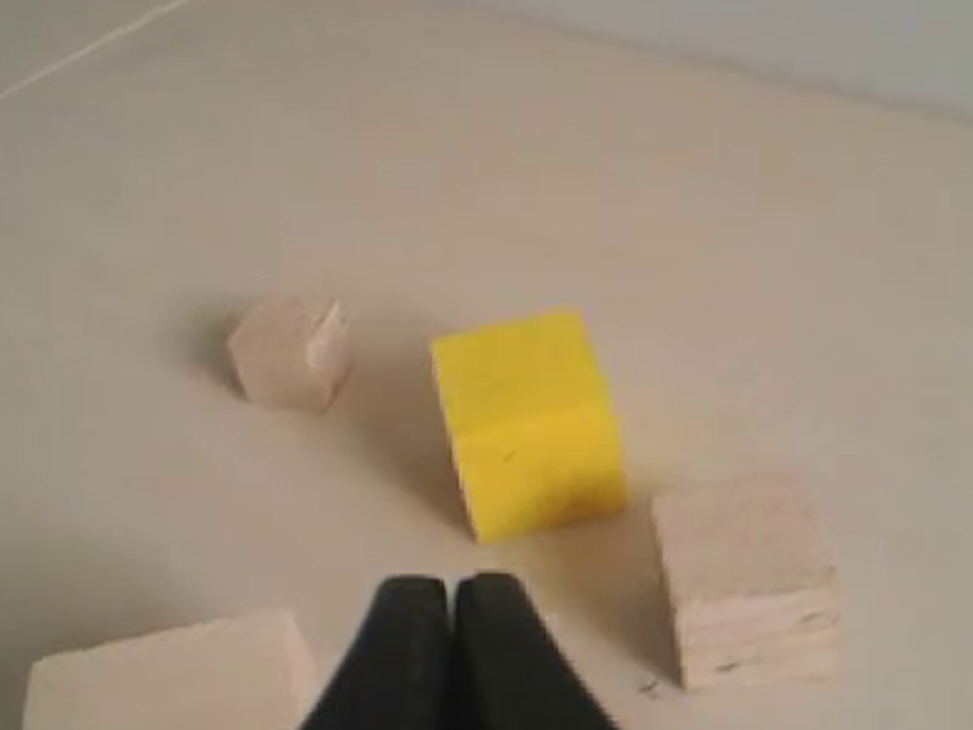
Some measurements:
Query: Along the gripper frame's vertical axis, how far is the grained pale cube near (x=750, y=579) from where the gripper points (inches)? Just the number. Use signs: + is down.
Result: +5.5
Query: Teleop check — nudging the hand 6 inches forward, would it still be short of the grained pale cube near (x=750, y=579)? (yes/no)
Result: yes
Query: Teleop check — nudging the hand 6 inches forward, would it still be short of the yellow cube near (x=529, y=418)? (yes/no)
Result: yes
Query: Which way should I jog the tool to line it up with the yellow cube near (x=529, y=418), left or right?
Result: right
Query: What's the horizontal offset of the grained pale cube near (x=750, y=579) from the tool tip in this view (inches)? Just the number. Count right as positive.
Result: +4.0
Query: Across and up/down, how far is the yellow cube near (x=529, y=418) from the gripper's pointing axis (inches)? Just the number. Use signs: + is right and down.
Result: [+1.4, +4.5]
